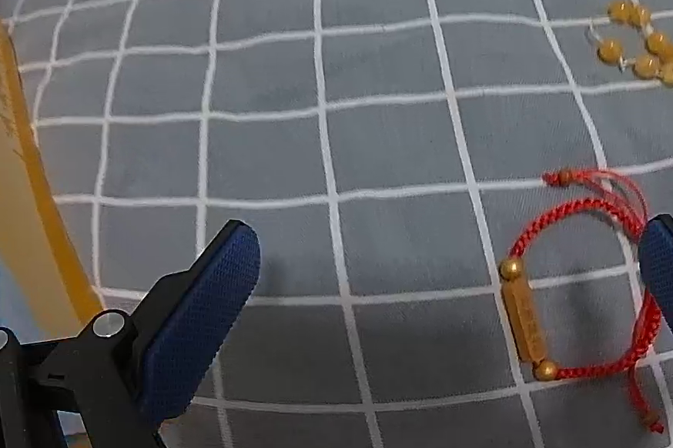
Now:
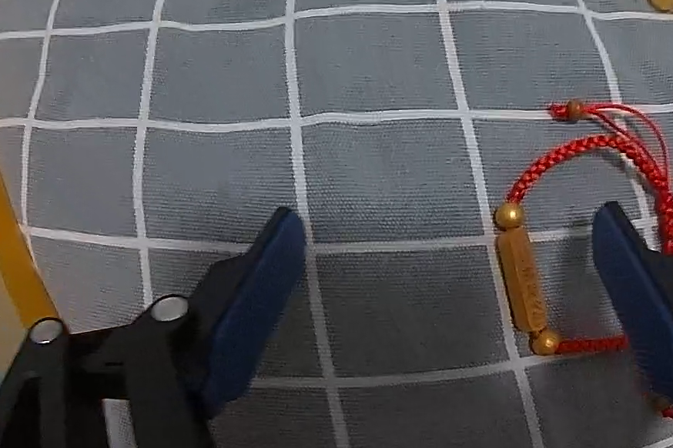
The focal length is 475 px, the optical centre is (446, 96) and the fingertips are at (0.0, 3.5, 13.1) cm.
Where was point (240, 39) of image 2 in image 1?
[280, 127]
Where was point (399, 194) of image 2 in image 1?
[420, 254]
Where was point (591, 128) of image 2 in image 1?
[581, 191]
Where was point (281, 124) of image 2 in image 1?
[320, 200]
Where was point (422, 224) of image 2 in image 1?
[440, 278]
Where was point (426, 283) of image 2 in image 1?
[445, 325]
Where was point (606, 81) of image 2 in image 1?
[593, 150]
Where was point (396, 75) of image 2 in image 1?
[414, 156]
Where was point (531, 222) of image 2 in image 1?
[531, 272]
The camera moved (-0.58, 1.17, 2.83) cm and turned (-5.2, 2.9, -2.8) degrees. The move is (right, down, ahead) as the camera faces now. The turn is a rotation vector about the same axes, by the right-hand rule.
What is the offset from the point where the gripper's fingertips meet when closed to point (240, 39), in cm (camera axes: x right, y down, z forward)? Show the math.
Same point in image 1: (280, 127)
Lens distortion: too large to triangulate
Depth by eye ≈ 14.1 cm
Right of the camera ≈ -6.6 cm
Down from the camera ≈ -1.8 cm
Offset = (right, down, depth) - fingertips = (-6.6, -1.8, 14.1) - (0.0, 3.5, 13.1) = (-6.6, -5.3, 1.0) cm
Between the fingers? no
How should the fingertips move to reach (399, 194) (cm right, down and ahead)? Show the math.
Same point in image 1: (420, 254)
Lens distortion: too large to triangulate
Depth by eye ≈ 12.7 cm
Right of the camera = (x - centre x) × depth / focal length = (399 - 446) × 12.7 / 475 = -1.3 cm
Down from the camera = (y - centre y) × depth / focal length = (194 - 96) × 12.7 / 475 = 2.6 cm
Offset = (right, down, depth) - fingertips = (-1.3, 2.6, 12.7) - (0.0, 3.5, 13.1) = (-1.3, -0.9, -0.4) cm
Between the fingers? yes
